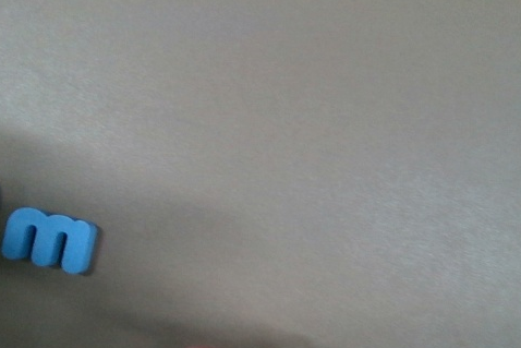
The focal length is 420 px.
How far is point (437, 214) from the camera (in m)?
0.196
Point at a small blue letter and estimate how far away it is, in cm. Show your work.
Position in the image: (36, 234)
Endpoints: (5, 229), (92, 250)
Size in the image = sqrt((92 - 5)^2 + (250 - 229)^2) = 89 px
Actual size ≈ 3.8 cm
Depth = focal length * actual size / size in the image = 420 * 3.8 / 89 = 17.9 cm
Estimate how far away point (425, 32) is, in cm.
19.7
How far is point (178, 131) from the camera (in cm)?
19.3
